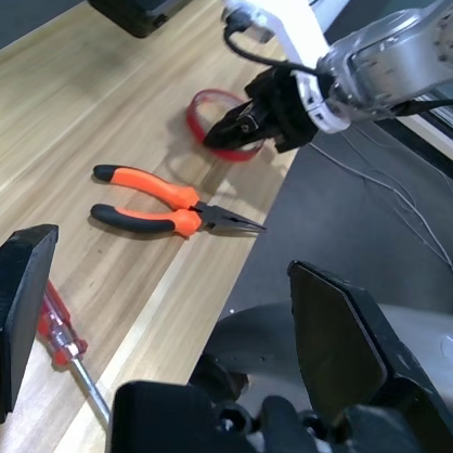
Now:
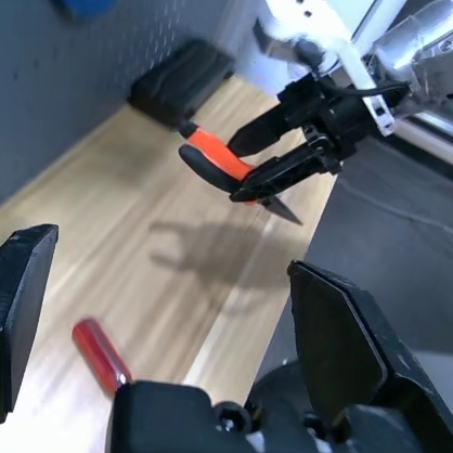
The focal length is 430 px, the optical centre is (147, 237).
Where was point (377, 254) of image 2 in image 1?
[329, 210]
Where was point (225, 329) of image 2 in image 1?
[185, 269]
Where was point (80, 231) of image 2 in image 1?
[18, 141]
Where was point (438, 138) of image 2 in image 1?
hidden
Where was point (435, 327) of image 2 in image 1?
[374, 285]
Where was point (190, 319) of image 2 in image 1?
[144, 254]
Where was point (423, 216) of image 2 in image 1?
[376, 177]
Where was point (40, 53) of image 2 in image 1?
out of view
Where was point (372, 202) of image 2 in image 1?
[330, 158]
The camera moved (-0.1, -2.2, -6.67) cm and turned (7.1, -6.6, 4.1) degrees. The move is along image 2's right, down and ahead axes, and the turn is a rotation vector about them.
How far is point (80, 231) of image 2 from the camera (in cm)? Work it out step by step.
In image 1: (18, 141)
Lens distortion: small
Corrected for the turn = (18, 141) rotated by (-7.1, 6.6, -4.1) degrees = (68, 205)
Disparity in y = 205 − 231 = -26 px
Pixels from centre = 205 − 237 = -32 px
Depth = (focal length × move down − pixels from centre × move ahead) ÷ disparity = (430 × (-2.2) − (-32) × (-6.67)) ÷ (-26) = (-946 − 213.44) ÷ (-26) = -1159.44 ÷ (-26) = 44.6 cm
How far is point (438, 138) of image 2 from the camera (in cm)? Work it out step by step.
In image 1: hidden, so can't triangulate
Depth ≈ 163.6 cm
